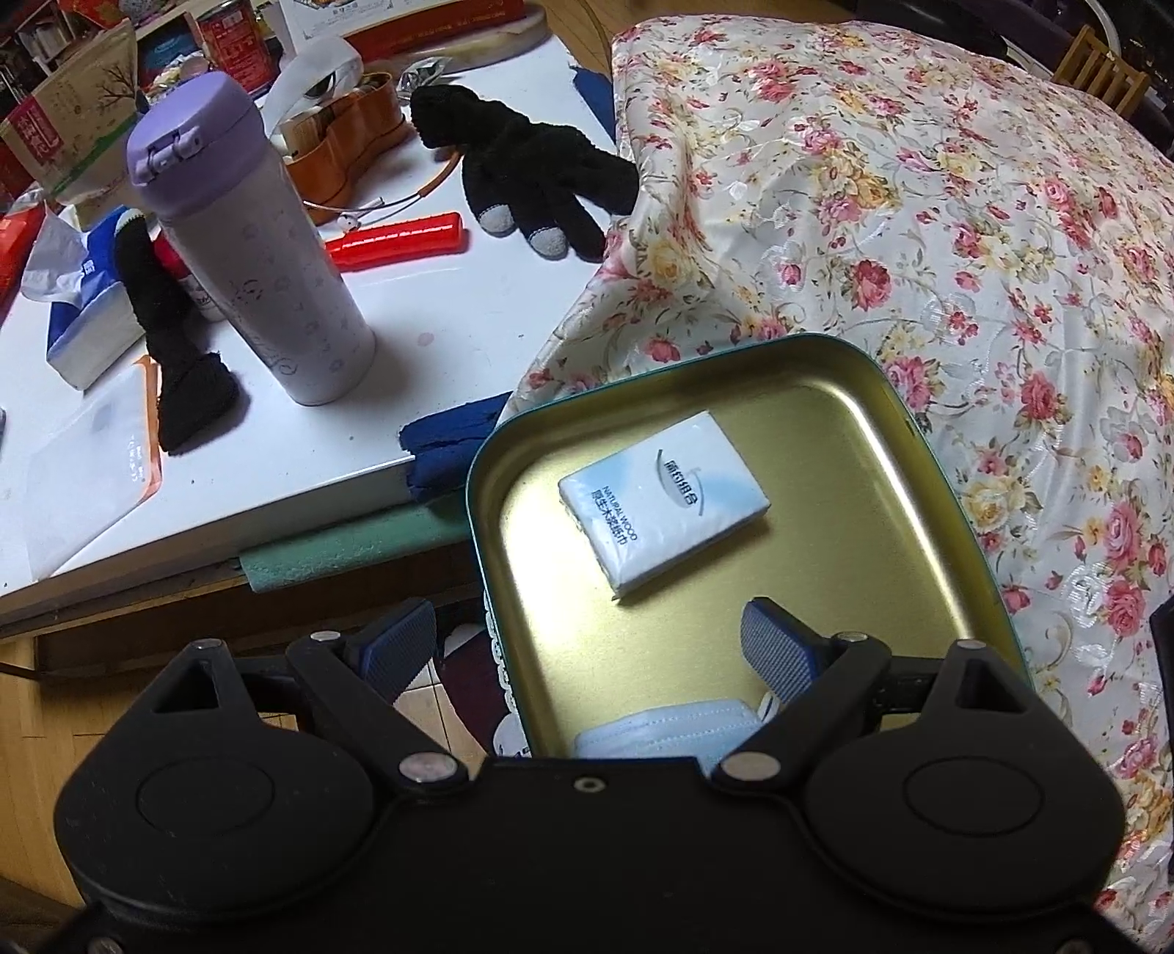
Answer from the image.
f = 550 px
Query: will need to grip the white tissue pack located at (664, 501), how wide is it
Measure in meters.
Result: approx. 0.049 meters
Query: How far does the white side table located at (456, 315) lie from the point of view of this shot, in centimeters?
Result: approx. 29.7 centimeters
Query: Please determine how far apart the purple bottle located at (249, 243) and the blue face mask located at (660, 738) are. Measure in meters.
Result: approx. 0.241 meters
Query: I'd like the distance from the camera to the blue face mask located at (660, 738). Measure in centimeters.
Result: approx. 16.7 centimeters
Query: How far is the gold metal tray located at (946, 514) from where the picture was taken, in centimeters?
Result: approx. 20.7 centimeters
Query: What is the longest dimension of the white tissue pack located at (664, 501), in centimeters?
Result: approx. 6.9 centimeters
